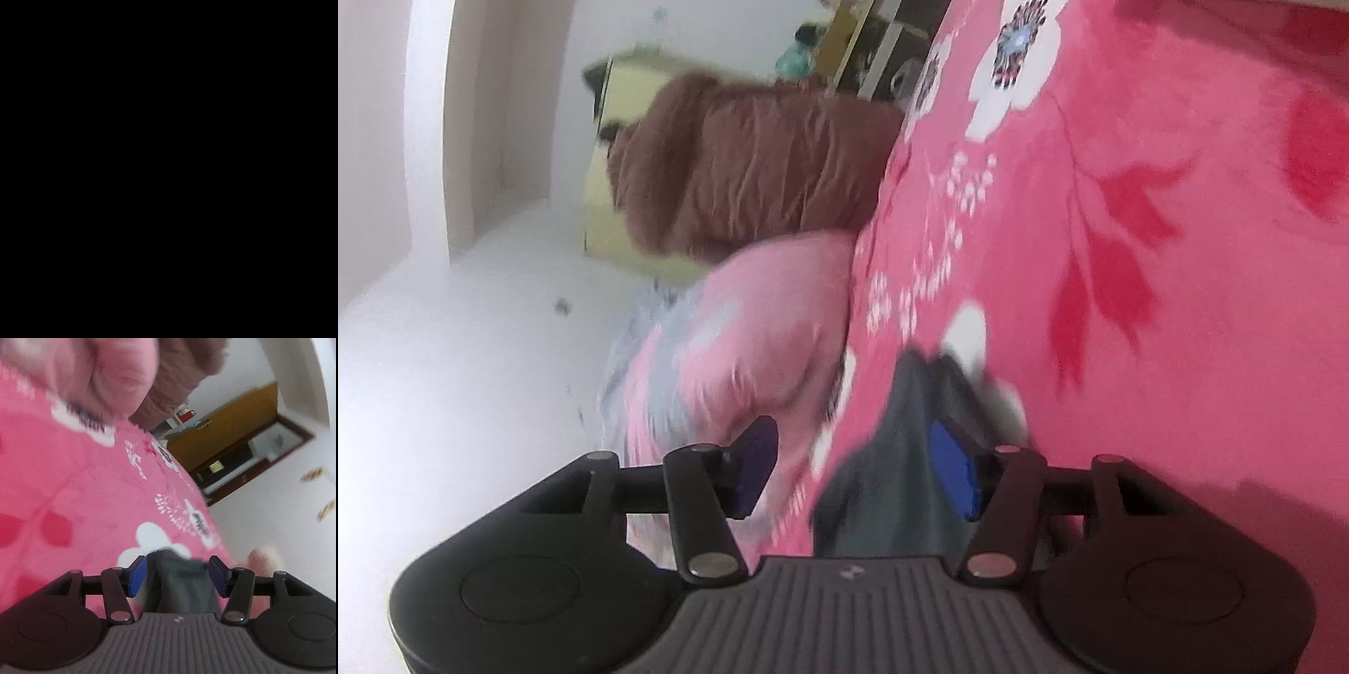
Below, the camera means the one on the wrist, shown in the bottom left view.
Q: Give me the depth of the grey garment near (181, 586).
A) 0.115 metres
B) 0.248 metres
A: B
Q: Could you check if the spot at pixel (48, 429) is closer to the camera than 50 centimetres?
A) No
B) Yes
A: B
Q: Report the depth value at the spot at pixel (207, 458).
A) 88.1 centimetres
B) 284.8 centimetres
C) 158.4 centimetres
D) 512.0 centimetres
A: B
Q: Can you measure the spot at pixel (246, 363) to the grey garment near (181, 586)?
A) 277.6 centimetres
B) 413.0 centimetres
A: A
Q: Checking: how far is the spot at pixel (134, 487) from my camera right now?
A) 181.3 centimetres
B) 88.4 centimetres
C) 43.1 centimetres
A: C
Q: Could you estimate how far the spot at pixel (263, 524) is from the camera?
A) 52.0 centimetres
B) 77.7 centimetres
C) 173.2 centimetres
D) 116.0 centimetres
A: C
